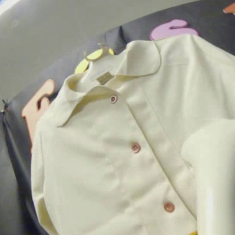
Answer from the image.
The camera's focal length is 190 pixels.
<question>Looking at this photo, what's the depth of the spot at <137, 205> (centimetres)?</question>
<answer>22.0 cm</answer>
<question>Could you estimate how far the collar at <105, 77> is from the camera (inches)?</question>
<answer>13.8 in</answer>
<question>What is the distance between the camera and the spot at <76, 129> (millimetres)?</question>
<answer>319 mm</answer>
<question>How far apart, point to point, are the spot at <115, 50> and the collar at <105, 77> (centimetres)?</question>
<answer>55.6 cm</answer>
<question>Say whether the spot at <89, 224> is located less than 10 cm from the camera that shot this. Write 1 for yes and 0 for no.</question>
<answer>0</answer>
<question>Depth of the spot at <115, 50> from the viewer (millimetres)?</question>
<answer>845 mm</answer>
